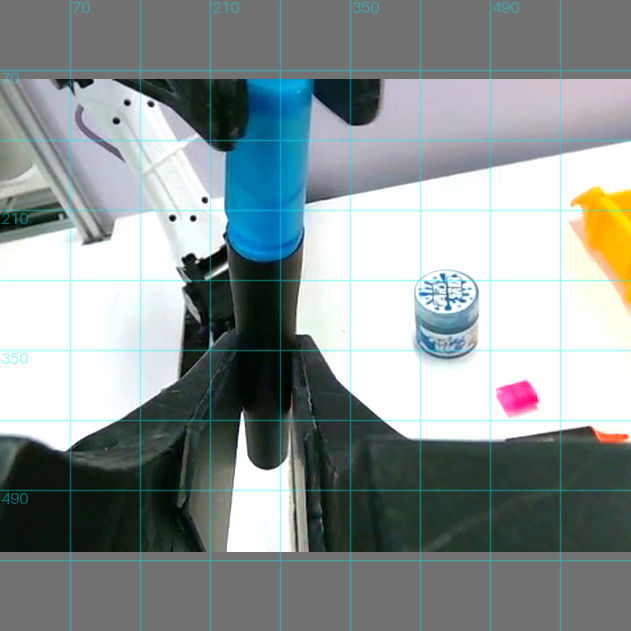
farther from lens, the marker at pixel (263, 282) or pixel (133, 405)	Pixel (133, 405).
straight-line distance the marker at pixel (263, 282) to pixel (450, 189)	0.695 meters.
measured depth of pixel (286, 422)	0.155 meters.
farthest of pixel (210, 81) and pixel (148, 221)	Pixel (148, 221).
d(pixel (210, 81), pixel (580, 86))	0.816 meters.
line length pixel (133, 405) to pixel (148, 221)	0.352 meters.
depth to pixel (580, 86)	0.741 meters.
